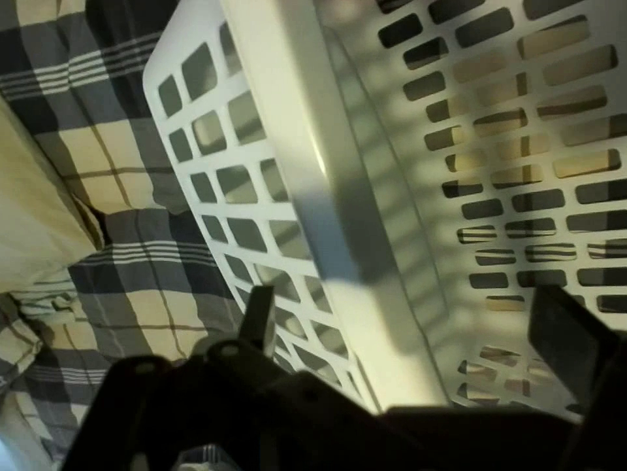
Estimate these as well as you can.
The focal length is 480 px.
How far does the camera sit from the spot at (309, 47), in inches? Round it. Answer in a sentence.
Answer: From the lens, the spot at (309, 47) is about 7 in away.
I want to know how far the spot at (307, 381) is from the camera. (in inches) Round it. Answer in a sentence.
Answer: In camera coordinates, the spot at (307, 381) has a depth of 4 in.
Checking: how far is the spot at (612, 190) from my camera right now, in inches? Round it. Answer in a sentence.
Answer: The spot at (612, 190) appears at a camera distance of 19 in.
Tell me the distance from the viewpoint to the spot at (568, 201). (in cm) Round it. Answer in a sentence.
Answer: The camera sees the spot at (568, 201) at a depth of 52 cm.
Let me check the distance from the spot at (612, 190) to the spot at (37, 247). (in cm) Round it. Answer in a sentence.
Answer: distance from the spot at (612, 190) to the spot at (37, 247) is roughly 85 cm
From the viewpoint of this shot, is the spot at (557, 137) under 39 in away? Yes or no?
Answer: yes
